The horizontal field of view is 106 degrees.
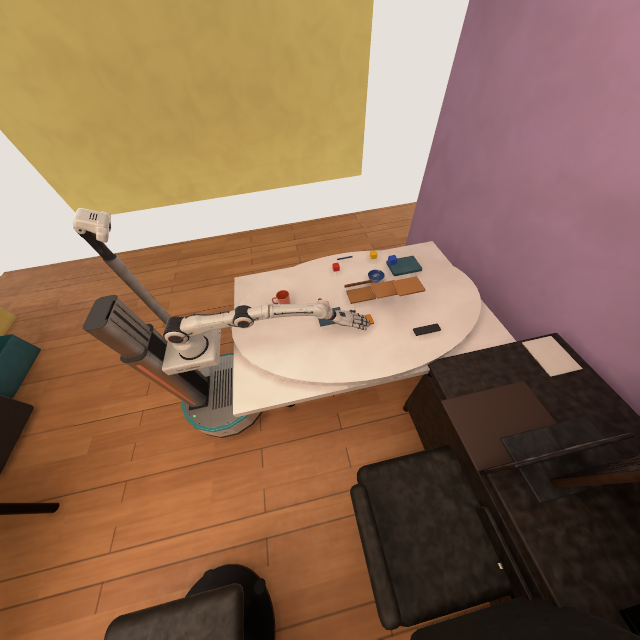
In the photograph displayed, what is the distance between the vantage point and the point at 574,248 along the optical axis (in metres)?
1.341

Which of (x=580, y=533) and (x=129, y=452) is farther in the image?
(x=129, y=452)

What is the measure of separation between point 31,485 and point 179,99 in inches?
177.64

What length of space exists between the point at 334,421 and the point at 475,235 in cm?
192.6

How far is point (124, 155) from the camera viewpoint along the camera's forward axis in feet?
11.952

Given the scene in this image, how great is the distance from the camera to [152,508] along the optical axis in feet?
5.458

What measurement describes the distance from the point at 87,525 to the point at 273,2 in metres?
5.365

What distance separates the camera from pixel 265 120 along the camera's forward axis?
12.019 ft

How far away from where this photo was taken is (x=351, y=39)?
125.94 inches

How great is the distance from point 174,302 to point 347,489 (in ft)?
8.622

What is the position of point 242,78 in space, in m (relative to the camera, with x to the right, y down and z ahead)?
(-1.050, -3.273, 3.272)

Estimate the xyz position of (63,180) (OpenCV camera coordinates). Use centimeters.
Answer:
(-395.8, -215.2, 372.5)

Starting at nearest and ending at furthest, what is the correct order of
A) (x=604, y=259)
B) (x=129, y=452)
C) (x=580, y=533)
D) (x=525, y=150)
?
1. (x=580, y=533)
2. (x=604, y=259)
3. (x=525, y=150)
4. (x=129, y=452)

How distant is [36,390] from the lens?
88.98 inches

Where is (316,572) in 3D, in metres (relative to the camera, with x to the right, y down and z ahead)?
(-0.021, 1.495, 1.429)

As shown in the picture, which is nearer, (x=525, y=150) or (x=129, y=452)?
(x=525, y=150)

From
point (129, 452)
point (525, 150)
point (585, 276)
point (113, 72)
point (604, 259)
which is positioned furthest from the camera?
point (113, 72)

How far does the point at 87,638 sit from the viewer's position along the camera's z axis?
4.361ft

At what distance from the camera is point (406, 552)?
107.8 cm

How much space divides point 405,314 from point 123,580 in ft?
7.792

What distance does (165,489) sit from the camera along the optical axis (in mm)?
1726

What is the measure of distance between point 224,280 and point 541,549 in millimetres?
3230

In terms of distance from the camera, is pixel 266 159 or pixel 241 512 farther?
pixel 266 159
